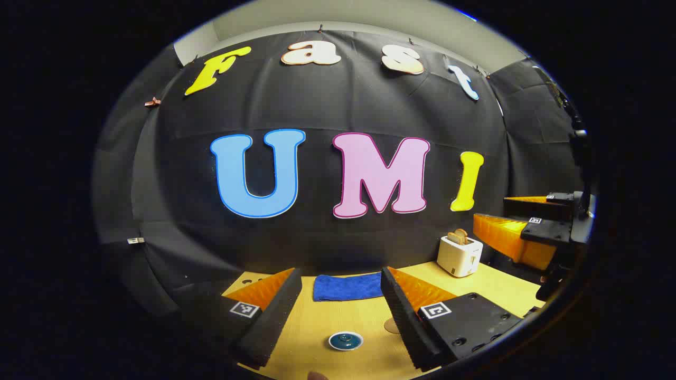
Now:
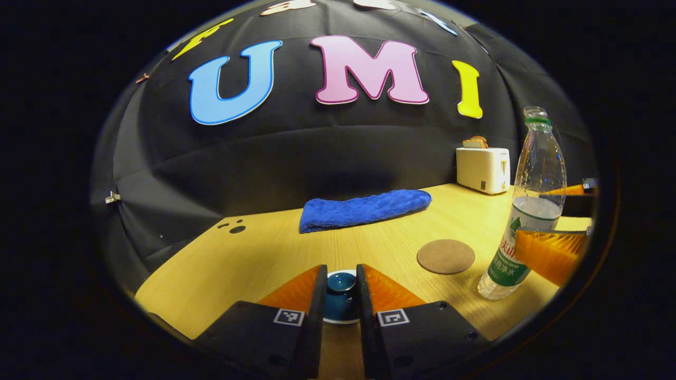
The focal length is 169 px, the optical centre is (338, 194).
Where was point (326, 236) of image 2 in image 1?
[332, 306]
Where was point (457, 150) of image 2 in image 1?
[441, 239]
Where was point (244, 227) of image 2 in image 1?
hidden
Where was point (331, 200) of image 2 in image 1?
[335, 276]
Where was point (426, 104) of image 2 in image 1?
[422, 210]
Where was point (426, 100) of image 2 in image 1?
[423, 207]
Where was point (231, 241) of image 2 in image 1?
hidden
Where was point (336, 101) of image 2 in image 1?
[349, 216]
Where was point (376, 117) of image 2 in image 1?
[378, 224]
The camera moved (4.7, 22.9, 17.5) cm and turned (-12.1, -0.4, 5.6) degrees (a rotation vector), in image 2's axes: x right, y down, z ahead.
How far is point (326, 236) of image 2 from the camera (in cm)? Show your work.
In image 1: (332, 306)
Lens distortion: too large to triangulate
Depth by eye ≈ 36.3 cm
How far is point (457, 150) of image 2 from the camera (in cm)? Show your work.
In image 1: (441, 239)
Lens distortion: too large to triangulate
Depth by eye ≈ 47.8 cm
